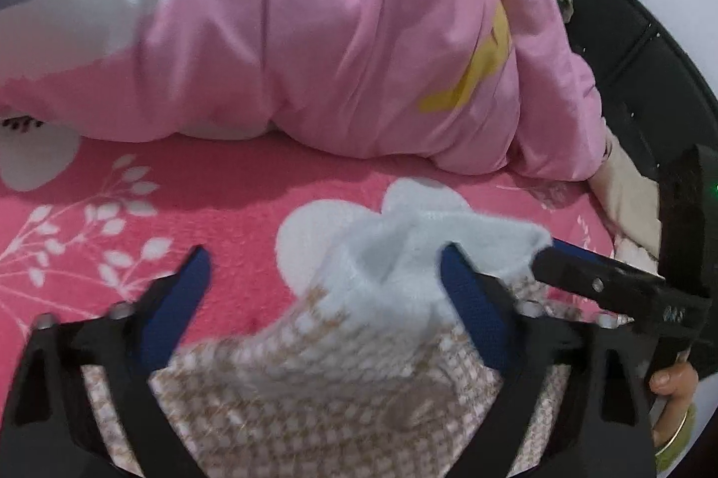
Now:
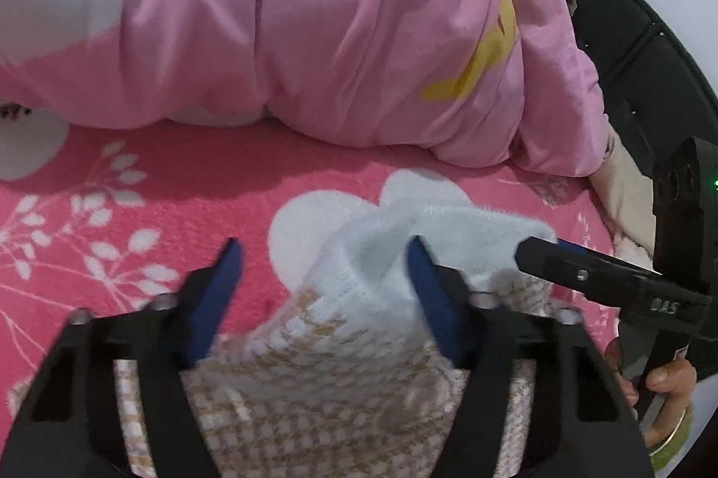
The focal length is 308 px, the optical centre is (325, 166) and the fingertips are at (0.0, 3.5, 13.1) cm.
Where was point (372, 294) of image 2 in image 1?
[373, 290]
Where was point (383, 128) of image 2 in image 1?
[383, 139]
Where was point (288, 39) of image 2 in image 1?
[292, 57]
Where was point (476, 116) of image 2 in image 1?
[472, 125]
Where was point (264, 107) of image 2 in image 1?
[270, 121]
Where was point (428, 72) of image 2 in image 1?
[425, 84]
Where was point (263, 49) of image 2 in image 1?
[269, 67]
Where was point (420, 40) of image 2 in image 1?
[417, 54]
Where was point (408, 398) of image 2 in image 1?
[412, 396]
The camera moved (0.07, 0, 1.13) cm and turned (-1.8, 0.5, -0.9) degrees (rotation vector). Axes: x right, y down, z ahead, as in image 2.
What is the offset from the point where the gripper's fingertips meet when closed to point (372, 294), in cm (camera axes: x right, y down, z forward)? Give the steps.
Same point in image 1: (373, 290)
Lens distortion: small
Without the rotation = (373, 290) rotated by (1.8, -0.5, 0.9) degrees = (368, 279)
Disparity in y = 279 - 294 = -15 px
Pixels from centre = 279 - 166 = 113 px
Depth = (focal length * move down - pixels from centre * move ahead) / disparity = (308 * 0 - 113 * 1.13) / (-15) = (0 - 127.69) / (-15) = -127.69 / (-15) = 8.5 cm
Right of the camera: about 1.4 cm
Down from the camera: about 3.8 cm
Offset = (right, down, depth) - fingertips = (1.4, 3.8, 8.5) - (0.0, 3.5, 13.1) = (1.4, 0.3, -4.6) cm
Between the fingers? maybe
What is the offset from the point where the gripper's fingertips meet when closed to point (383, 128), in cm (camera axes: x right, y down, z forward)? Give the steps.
Same point in image 1: (383, 139)
Lens distortion: small
Without the rotation = (383, 139) rotated by (1.8, -0.5, 0.9) degrees = (381, 130)
Disparity in x = 381 - 383 = -2 px, too small to triangulate
Estimated depth: about 24.1 cm
Right of the camera = (x - centre x) * depth / focal length = (383 - 325) * 24.1 / 308 = 4.5 cm
Down from the camera = (y - centre y) * depth / focal length = (128 - 166) * 24.1 / 308 = -3.0 cm
Offset = (right, down, depth) - fingertips = (4.5, -3.0, 24.1) - (0.0, 3.5, 13.1) = (4.5, -6.5, 11.0) cm
Between the fingers? no
